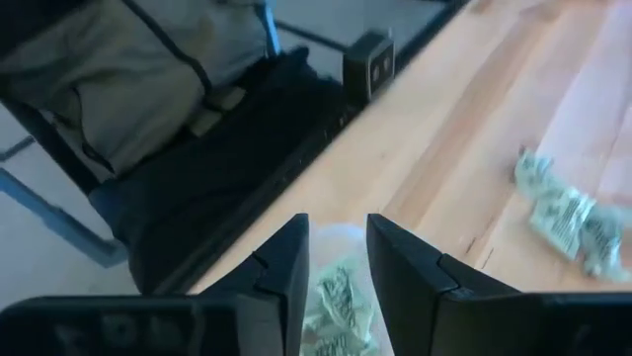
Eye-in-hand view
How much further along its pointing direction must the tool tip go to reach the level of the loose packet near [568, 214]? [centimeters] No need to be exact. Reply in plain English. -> The loose packet near [568, 214] lies ahead of the gripper tips, along the gripper axis, by 10 cm.
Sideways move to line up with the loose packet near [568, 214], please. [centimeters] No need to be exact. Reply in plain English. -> For the fingers to line up with the loose packet near [568, 214], the hand should shift 16 cm right.
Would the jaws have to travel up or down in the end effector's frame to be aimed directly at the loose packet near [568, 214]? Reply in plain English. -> In gripper coordinates, the vertical direction toward the loose packet near [568, 214] is down.
